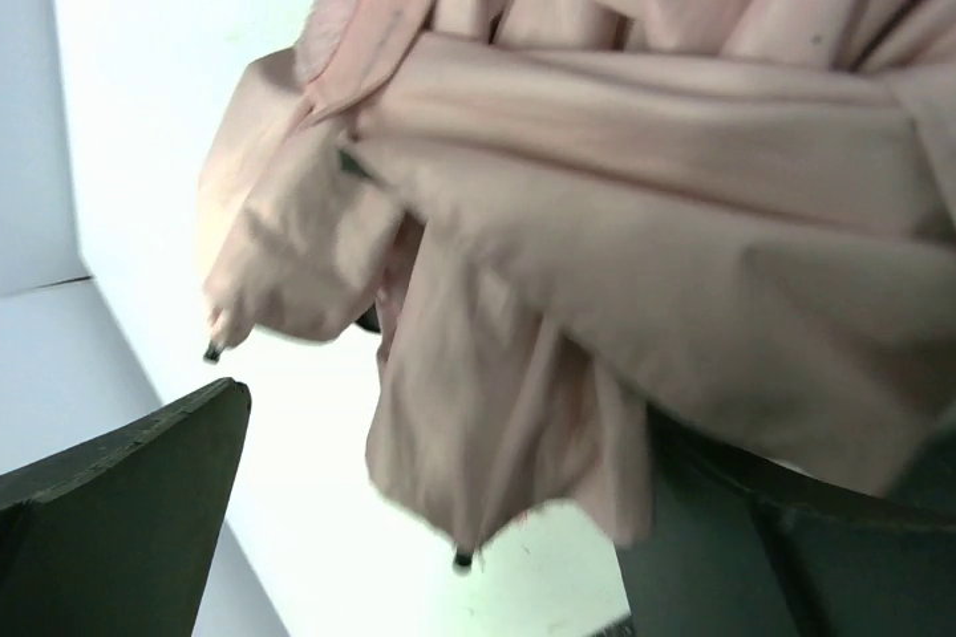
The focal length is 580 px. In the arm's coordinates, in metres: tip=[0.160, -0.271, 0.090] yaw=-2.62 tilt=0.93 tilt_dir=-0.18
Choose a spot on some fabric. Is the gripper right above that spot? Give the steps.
Fabric: pixel (668, 218)
Spot straight below the gripper: (579, 323)
Gap right in the image ≈ 0.064 m
Gap up in the image ≈ 0.053 m
Image right, in the arm's axes = (cos(yaw), sin(yaw)) = (cos(-2.62), sin(-2.62)) = (-0.867, -0.498)
Image up, in the arm's axes = (-sin(yaw), cos(yaw)) = (0.498, -0.867)
Move = gap right * image right + gap up * image up = 0.064 * (-0.867, -0.498) + 0.053 * (0.498, -0.867) = (-0.029, -0.078) m
New position = tip + move = (0.160, -0.271) + (-0.029, -0.078) = (0.131, -0.349) m
Distance to move = sqrt((-0.029)^2 + (-0.078)^2) = 0.083 m
Lined up (within 0.02 m)? 0.083 >= 0.02, so no
